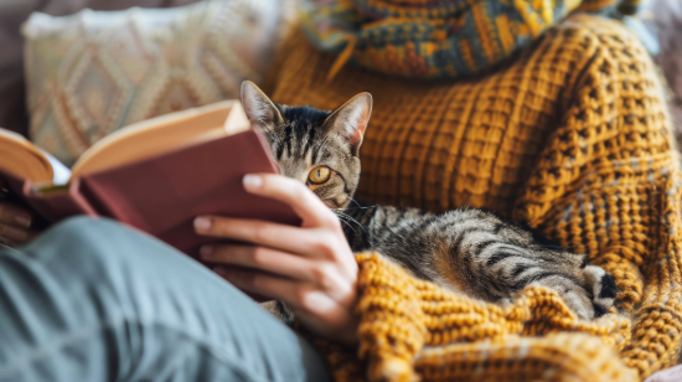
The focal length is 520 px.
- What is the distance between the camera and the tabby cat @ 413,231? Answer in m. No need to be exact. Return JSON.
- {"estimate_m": 0.47}
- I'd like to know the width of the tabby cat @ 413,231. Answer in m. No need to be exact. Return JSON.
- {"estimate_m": 0.15}
